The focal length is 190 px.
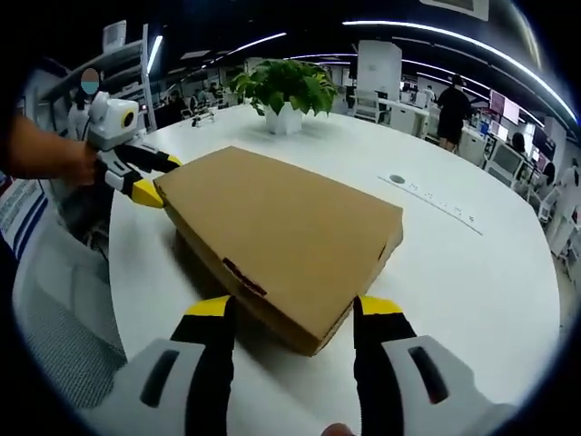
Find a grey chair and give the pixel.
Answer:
(54, 300)

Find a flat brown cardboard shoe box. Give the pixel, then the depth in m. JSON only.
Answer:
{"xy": [281, 227], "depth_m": 0.141}

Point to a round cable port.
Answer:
(397,180)

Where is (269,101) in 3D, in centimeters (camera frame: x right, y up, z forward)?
(-7.3, 37.4, 54.9)

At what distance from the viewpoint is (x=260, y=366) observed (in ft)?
0.455

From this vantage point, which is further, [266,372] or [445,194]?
[445,194]

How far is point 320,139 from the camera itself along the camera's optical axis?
619 millimetres

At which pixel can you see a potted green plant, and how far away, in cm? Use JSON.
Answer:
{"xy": [286, 91], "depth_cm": 52.3}

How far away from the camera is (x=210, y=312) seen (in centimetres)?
8.4

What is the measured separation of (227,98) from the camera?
4.747 m

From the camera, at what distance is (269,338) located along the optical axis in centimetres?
16.3

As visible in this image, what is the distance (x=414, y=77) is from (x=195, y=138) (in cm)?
642.3

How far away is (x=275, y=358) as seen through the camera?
14.6cm

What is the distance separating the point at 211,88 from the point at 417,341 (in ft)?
23.057

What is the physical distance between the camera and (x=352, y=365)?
135 millimetres

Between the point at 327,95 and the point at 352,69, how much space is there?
5664 mm

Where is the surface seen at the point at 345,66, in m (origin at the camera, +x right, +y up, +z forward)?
(1.652, 4.528, 4.393)

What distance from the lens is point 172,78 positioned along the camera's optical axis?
166.73 inches

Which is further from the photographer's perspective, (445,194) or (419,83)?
(419,83)

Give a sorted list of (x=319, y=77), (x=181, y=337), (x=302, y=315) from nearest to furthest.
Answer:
(x=181, y=337), (x=302, y=315), (x=319, y=77)
